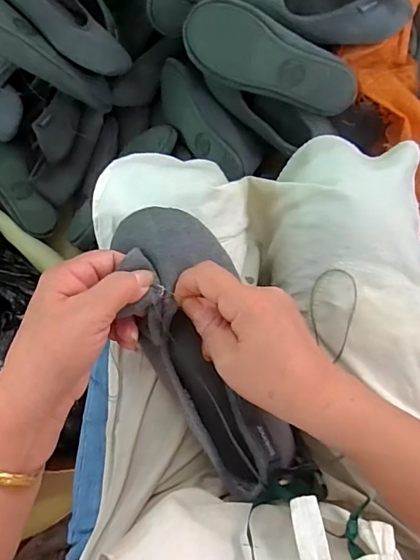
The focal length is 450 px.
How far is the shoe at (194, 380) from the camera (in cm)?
33.8
